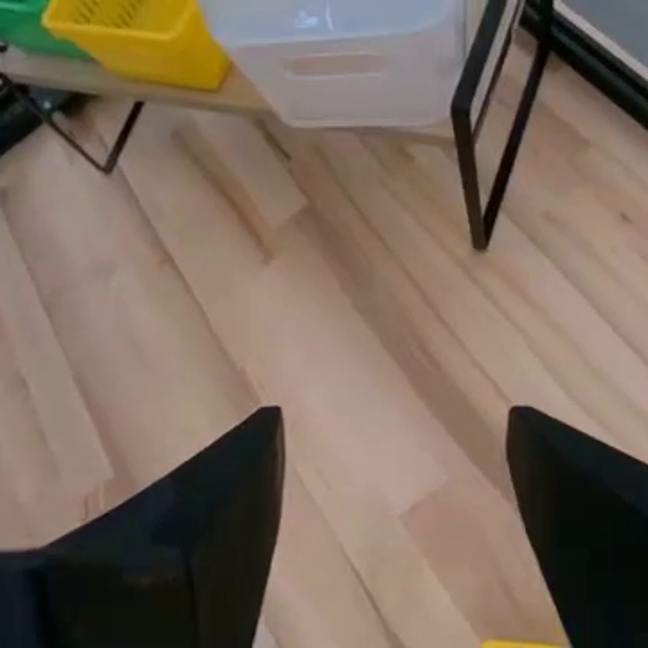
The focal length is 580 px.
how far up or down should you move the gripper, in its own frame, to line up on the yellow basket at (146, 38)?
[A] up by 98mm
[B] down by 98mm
[A] up by 98mm
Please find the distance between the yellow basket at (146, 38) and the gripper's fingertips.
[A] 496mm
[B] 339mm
[B] 339mm
